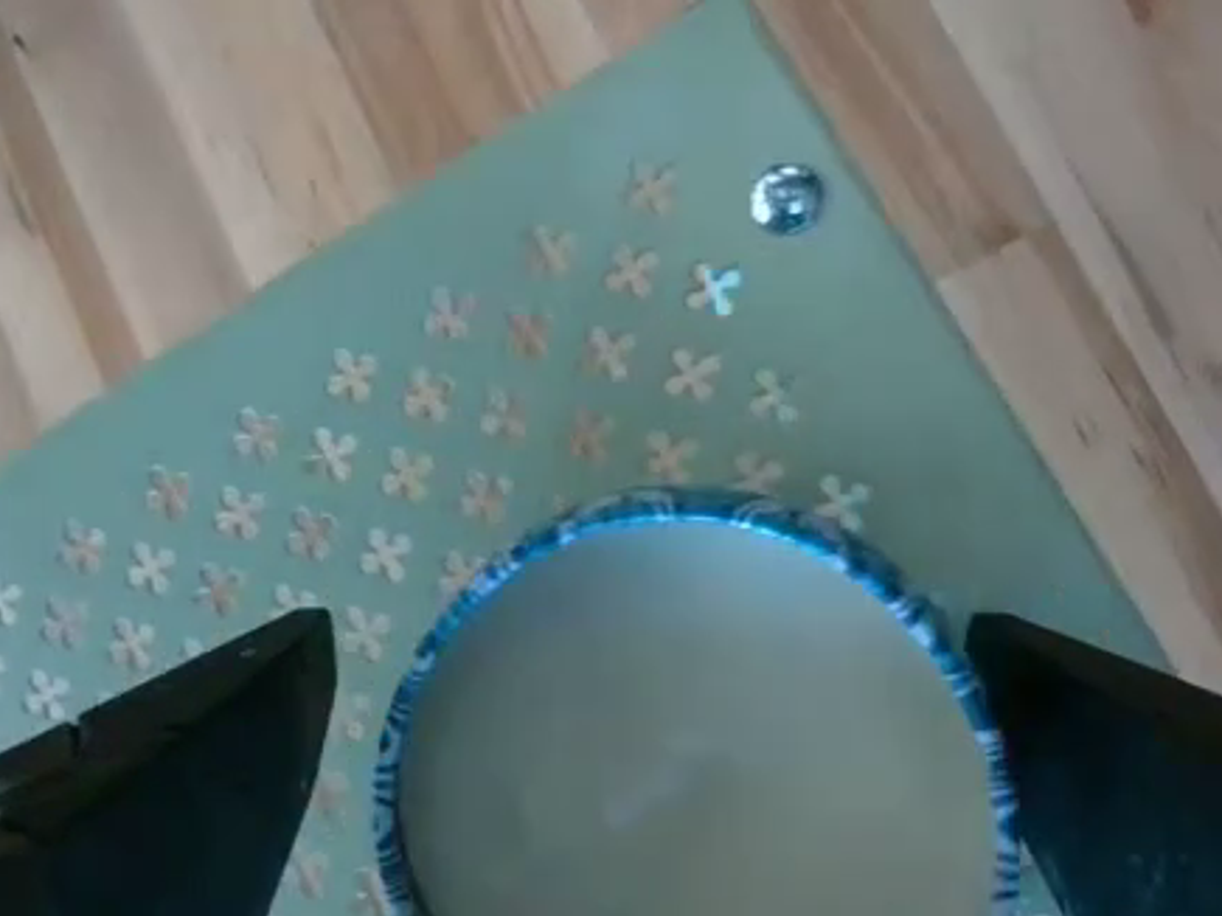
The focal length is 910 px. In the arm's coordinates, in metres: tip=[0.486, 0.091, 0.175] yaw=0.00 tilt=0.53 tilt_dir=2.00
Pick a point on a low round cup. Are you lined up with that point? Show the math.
Low round cup: at (686, 746)
Where the gripper would land: (660, 673)
Gap right in the image ≈ 0.003 m
Gap up in the image ≈ -0.009 m
Image right, in the arm's axes = (cos(yaw), sin(yaw)) = (cos(0.00), sin(0.00)) = (1.000, 0.000)
Image up, in the arm's axes = (-sin(yaw), cos(yaw)) = (0.000, 1.000)
Move = gap right · image right + gap up · image up = 0.003 · (1.000, 0.000) + (-0.009) · (0.000, 1.000) = (0.003, -0.009) m
Target = tip + move = (0.486, 0.091) + (0.003, -0.009) = (0.489, 0.082) m
Distance to move = √(0.003² + (-0.009)²) = 0.009 m
Lined up (within 0.02 m)? 0.009 < 0.02, so yes
